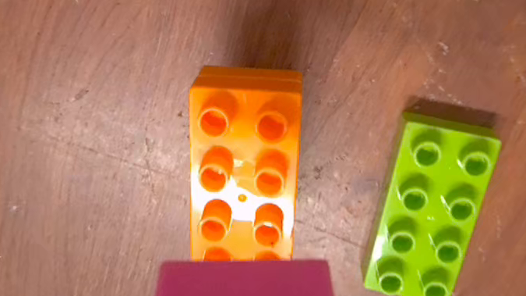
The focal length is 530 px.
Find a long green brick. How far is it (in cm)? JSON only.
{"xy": [446, 153], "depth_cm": 17.6}
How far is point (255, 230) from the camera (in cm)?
15.6
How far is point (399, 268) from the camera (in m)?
0.189
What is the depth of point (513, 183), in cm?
18.7
